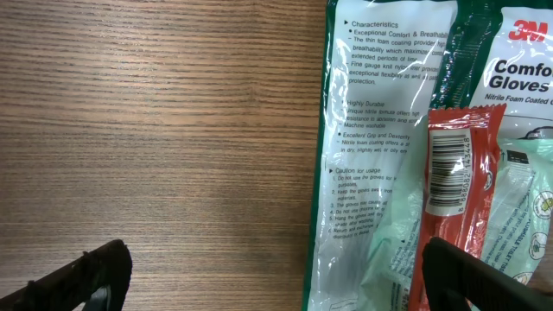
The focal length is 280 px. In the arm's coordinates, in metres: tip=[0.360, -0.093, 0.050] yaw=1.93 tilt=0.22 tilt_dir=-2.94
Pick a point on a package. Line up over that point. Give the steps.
Package: at (384, 46)
Spot straight below the gripper: (272, 191)
Gap right in the image ≈ 0.050 m
Gap up in the image ≈ 0.074 m
Image right, in the arm's axes = (cos(yaw), sin(yaw)) = (cos(1.93), sin(1.93)) = (-0.352, 0.936)
Image up, in the arm's axes = (-sin(yaw), cos(yaw)) = (-0.936, -0.352)
Move = gap right × image right + gap up × image up = 0.050 × (-0.352, 0.936) + 0.074 × (-0.936, -0.352) = (-0.087, 0.021) m
New position = tip + move = (0.360, -0.093) + (-0.087, 0.021) = (0.273, -0.072) m
Length of the move = √((-0.087)² + 0.021²) = 0.089 m
Lined up before moving (within 0.02 m)? 0.089 ≥ 0.02, so no
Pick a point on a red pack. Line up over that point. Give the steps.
Red pack: at (463, 148)
Spot straight below the gripper: (272, 191)
Gap right in the image ≈ 0.067 m
Gap up in the image ≈ 0.036 m
Image right, in the arm's axes = (cos(yaw), sin(yaw)) = (cos(1.93), sin(1.93)) = (-0.352, 0.936)
Image up, in the arm's axes = (-sin(yaw), cos(yaw)) = (-0.936, -0.352)
Move = gap right × image right + gap up × image up = 0.067 × (-0.352, 0.936) + 0.036 × (-0.936, -0.352) = (-0.057, 0.050) m
New position = tip + move = (0.360, -0.093) + (-0.057, 0.050) = (0.303, -0.043) m
Length of the move = √((-0.057)² + 0.050²) = 0.076 m
Lined up before moving (within 0.02 m)? 0.076 ≥ 0.02, so no
